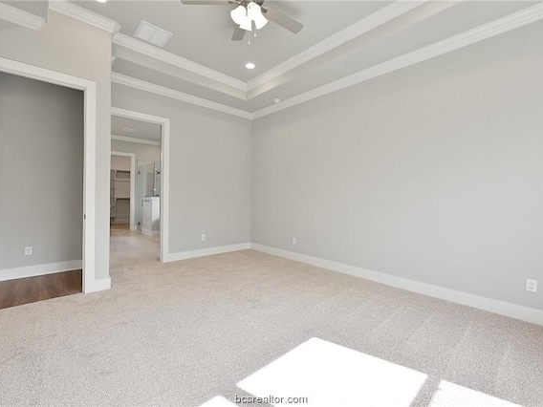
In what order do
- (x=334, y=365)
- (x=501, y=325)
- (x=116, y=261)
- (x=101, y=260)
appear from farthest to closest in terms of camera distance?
(x=116, y=261)
(x=101, y=260)
(x=501, y=325)
(x=334, y=365)

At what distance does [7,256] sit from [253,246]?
374cm

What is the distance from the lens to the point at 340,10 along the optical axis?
283 cm

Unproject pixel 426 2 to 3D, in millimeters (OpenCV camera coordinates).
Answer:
(1467, -1901, 2578)

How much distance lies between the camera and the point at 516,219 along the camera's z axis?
2.58 meters

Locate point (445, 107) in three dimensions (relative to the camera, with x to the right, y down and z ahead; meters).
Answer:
(1.93, -1.06, 3.03)

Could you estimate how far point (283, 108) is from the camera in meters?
4.94

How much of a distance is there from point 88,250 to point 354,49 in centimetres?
377

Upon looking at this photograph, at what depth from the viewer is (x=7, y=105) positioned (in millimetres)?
3496

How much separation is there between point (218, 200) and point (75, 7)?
3.26m

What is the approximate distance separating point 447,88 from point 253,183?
361cm

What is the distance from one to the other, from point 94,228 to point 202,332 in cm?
179

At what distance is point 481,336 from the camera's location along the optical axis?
2.23 m

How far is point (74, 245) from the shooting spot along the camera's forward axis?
4.06 metres

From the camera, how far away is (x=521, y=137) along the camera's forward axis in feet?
8.39

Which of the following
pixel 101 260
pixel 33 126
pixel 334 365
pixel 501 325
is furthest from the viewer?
pixel 33 126

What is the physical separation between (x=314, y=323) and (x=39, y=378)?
1947mm

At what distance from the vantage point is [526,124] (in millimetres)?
2533

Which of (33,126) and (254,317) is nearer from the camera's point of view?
(254,317)

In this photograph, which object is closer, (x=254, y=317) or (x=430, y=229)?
(x=254, y=317)

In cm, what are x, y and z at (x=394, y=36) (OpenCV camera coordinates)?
(129, -176, 287)

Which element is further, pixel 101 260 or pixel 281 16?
pixel 101 260

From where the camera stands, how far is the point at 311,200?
14.9 ft
